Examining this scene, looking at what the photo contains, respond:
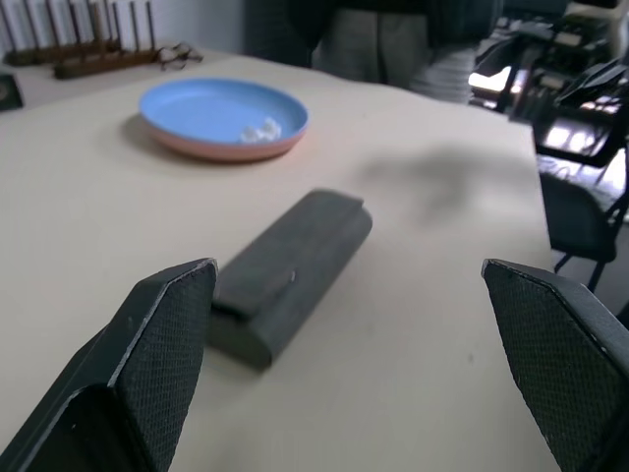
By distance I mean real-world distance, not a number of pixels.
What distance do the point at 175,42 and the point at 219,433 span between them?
942mm

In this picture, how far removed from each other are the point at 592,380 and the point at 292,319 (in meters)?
0.169

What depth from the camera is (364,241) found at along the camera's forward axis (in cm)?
29.5

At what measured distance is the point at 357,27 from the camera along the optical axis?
2.820 ft

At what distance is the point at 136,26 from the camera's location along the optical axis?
740 millimetres

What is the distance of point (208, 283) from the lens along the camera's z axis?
0.096 meters

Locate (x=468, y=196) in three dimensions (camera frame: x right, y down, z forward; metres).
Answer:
(0.162, -0.047, 0.411)

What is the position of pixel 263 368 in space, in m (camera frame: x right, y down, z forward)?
(-0.028, 0.068, 0.205)

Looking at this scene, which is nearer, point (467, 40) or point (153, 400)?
point (153, 400)

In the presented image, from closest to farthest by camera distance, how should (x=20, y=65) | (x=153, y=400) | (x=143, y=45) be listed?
(x=153, y=400) → (x=20, y=65) → (x=143, y=45)

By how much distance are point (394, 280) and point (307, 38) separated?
0.832m

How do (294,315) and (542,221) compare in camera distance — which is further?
(542,221)

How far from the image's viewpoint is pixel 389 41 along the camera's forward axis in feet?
2.796

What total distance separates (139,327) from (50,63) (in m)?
0.752

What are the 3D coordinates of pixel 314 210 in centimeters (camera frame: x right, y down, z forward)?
(-0.1, -2.2, 28.6)

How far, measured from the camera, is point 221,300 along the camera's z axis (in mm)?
199

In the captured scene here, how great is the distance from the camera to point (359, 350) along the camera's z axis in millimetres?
224

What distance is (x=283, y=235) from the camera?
257mm

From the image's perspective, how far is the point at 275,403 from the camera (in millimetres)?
188

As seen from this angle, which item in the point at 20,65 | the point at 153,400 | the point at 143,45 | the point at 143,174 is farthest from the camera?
the point at 143,45

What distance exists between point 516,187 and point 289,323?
0.352 metres

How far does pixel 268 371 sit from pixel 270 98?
0.405m

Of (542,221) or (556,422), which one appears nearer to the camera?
(556,422)
